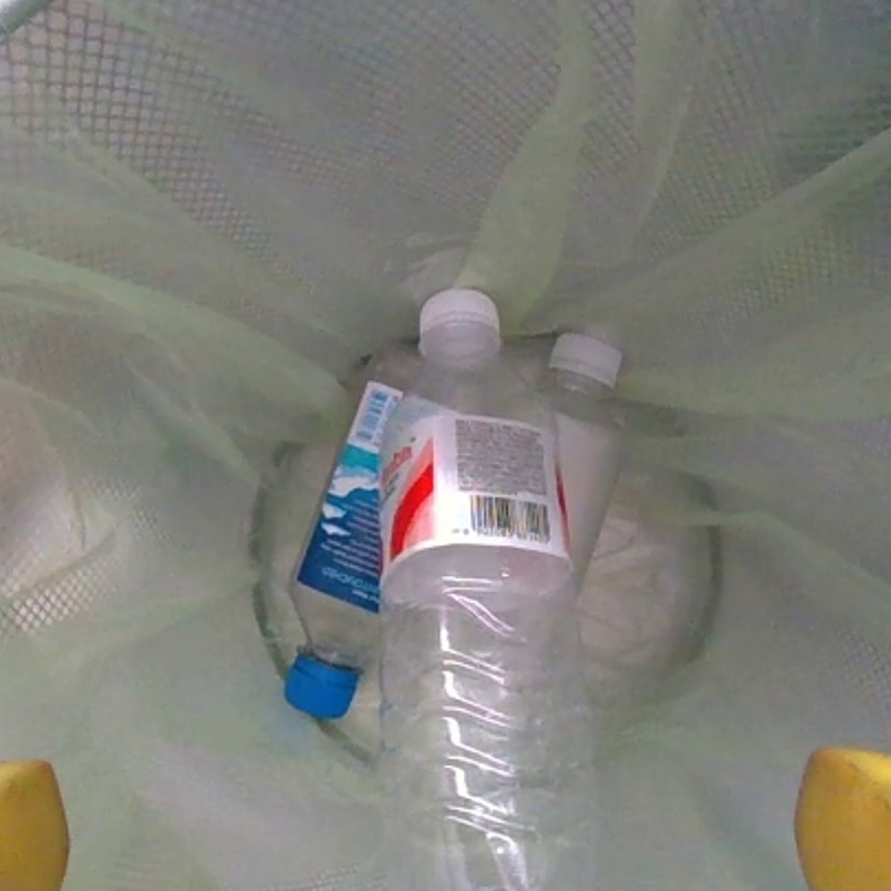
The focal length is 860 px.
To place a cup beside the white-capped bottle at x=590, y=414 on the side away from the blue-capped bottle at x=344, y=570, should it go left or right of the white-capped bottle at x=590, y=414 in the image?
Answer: Right.
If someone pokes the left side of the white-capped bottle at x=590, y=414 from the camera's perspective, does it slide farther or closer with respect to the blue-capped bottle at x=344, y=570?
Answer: Farther.
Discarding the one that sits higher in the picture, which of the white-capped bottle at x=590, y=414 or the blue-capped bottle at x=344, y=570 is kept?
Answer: The blue-capped bottle.
